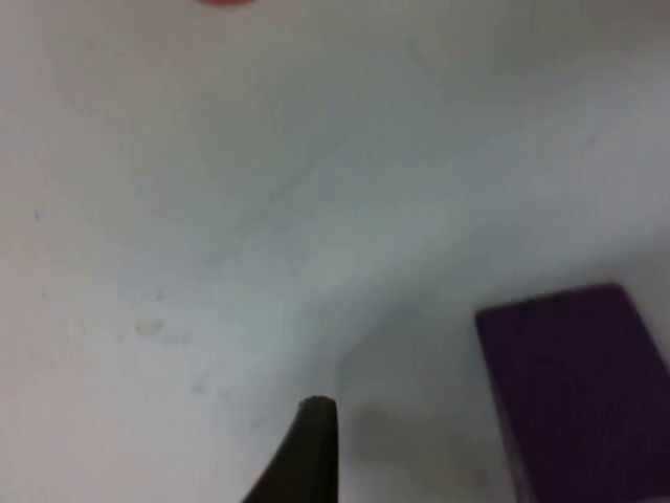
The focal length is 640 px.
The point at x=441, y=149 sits 0.13 meters from the camera.
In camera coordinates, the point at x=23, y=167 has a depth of 0.13 meters.
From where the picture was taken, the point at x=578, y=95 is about 0.12 meters away.
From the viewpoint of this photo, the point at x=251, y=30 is 0.12 meters away.
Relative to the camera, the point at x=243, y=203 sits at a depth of 0.13 meters.
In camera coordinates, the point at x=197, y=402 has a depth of 0.13 meters.
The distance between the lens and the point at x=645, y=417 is 0.11 meters.
